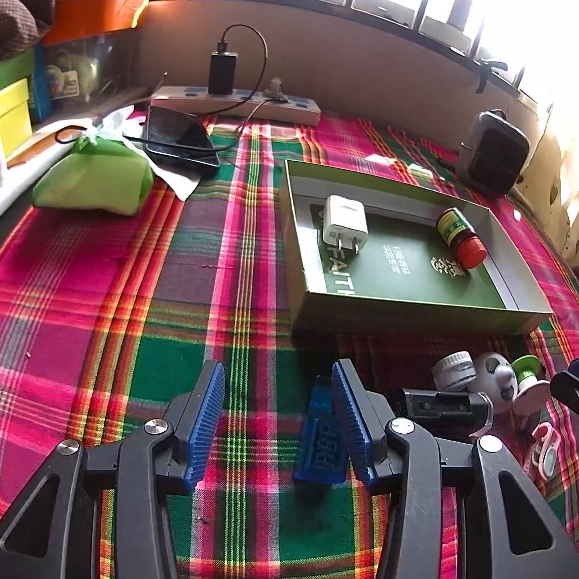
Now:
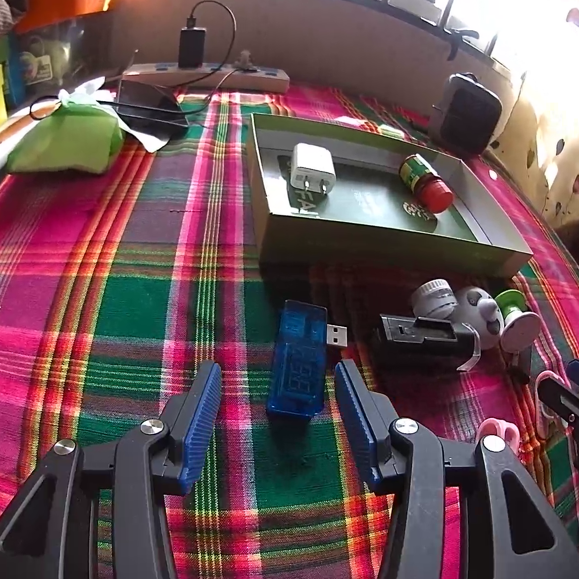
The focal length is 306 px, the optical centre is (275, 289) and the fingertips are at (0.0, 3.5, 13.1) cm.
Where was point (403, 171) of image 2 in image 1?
[440, 225]
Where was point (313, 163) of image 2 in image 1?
[347, 221]
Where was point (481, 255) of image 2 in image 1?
[503, 319]
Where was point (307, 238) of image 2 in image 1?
[339, 309]
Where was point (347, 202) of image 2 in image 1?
[379, 261]
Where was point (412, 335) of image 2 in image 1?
[431, 411]
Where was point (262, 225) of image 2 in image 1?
[298, 295]
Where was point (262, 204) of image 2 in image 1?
[297, 269]
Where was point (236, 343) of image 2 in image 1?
[267, 413]
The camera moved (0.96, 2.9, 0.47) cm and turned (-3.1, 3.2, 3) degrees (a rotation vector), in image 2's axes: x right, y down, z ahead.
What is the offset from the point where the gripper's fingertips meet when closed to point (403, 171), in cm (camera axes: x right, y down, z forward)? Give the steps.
In image 1: (440, 225)
Lens distortion: too large to triangulate
Estimated depth ≈ 26.6 cm
Right of the camera ≈ 12.5 cm
Down from the camera ≈ -11.5 cm
From the fingertips = (right, down, depth) − fingertips = (12.5, -11.5, 26.6) − (0.0, 3.5, 13.1) = (12.5, -15.0, 13.5) cm
Between the fingers? no
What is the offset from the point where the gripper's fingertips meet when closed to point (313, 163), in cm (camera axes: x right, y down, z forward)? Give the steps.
In image 1: (347, 221)
Lens distortion: too large to triangulate
Estimated depth ≈ 21.9 cm
Right of the camera ≈ 2.9 cm
Down from the camera ≈ -9.6 cm
From the fingertips = (right, down, depth) − fingertips = (2.9, -9.6, 21.9) − (0.0, 3.5, 13.1) = (2.9, -13.1, 8.8) cm
Between the fingers? no
